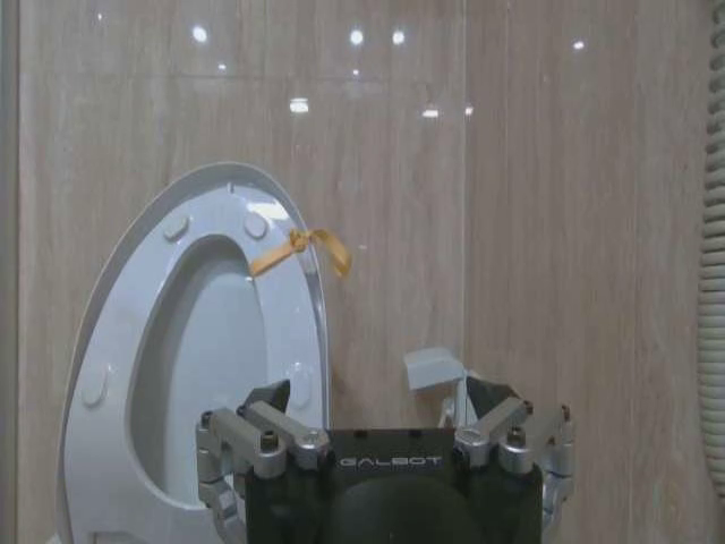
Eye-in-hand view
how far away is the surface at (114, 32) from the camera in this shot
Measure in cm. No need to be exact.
approximately 86 centimeters

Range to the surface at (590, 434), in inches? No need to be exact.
approximately 14 inches

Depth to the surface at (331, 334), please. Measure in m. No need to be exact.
approximately 0.83 meters

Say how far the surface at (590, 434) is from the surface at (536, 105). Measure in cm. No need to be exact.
approximately 33 centimeters

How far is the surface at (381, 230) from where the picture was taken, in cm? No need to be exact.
approximately 85 centimeters

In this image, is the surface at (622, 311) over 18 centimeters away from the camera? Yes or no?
yes

